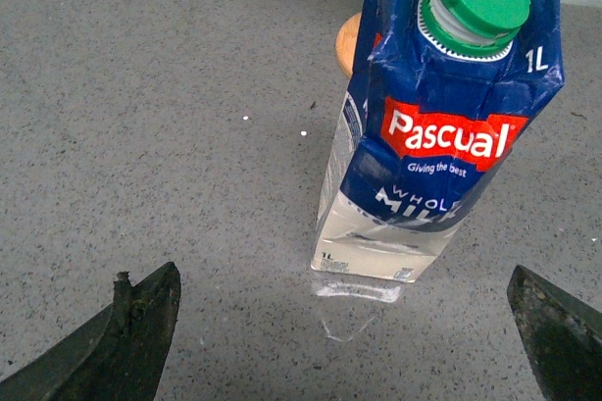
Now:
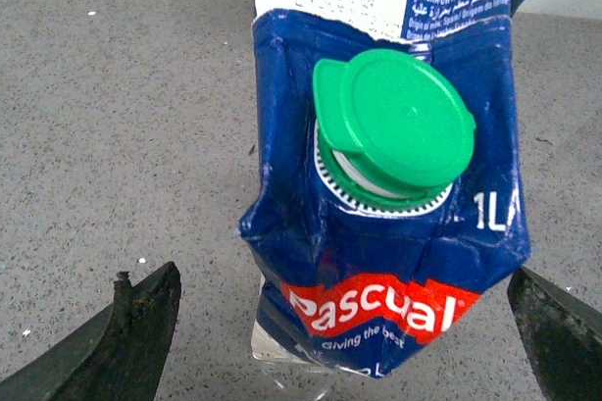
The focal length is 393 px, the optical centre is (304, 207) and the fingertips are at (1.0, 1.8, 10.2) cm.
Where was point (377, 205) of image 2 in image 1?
[460, 50]
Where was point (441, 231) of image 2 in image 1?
[501, 78]
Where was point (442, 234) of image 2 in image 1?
[502, 80]
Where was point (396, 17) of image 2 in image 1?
out of view
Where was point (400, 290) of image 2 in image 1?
[467, 129]
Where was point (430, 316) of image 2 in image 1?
[489, 142]
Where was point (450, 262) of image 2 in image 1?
[507, 97]
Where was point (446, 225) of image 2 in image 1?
[505, 73]
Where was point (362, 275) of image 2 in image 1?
[441, 114]
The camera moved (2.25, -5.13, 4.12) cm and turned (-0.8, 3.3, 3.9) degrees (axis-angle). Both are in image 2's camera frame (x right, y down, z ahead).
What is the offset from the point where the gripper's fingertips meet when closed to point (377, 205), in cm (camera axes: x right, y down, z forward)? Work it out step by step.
In image 1: (460, 50)
Lens distortion: small
Corrected for the turn = (460, 50) rotated by (0.8, -3.3, -3.9) degrees = (424, 37)
Disparity in y = 37 - 205 = -168 px
Pixels from centre = 37 - 207 = -170 px
Depth = (focal length * move down - pixels from centre * move ahead) / disparity = (393 * (-5.13) - (-170) * 4.12) / (-168) = (-2016.09 - (-700.4)) / (-168) = -1315.69 / (-168) = 7.8 cm
Right of the camera = (x - centre x) * depth / focal length = (377 - 304) * 7.8 / 393 = 1.4 cm
Down from the camera = (y - centre y) * depth / focal length = (205 - 207) * 7.8 / 393 = 0.0 cm
Offset = (right, down, depth) - fingertips = (1.4, 0.0, 7.8) - (1.0, 1.8, 10.2) = (0.4, -1.8, -2.4) cm
Is that point where the fingertips would close? no
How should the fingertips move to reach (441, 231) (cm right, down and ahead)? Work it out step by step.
In image 1: (501, 78)
Lens distortion: small
Corrected for the turn = (501, 78) rotated by (0.8, -3.3, -3.9) degrees = (465, 63)
Disparity in y = 63 - 231 = -168 px
Pixels from centre = 63 - 207 = -144 px
Depth = (focal length * move down - pixels from centre * move ahead) / disparity = (393 * (-5.13) - (-144) * 4.12) / (-168) = (-2016.09 - (-593.28)) / (-168) = -1422.81 / (-168) = 8.5 cm
Right of the camera = (x - centre x) * depth / focal length = (441 - 304) * 8.5 / 393 = 3.0 cm
Down from the camera = (y - centre y) * depth / focal length = (231 - 207) * 8.5 / 393 = 0.5 cm
Offset = (right, down, depth) - fingertips = (3.0, 0.5, 8.5) - (1.0, 1.8, 10.2) = (2.0, -1.3, -1.7) cm
Is that point where the fingertips would close? no
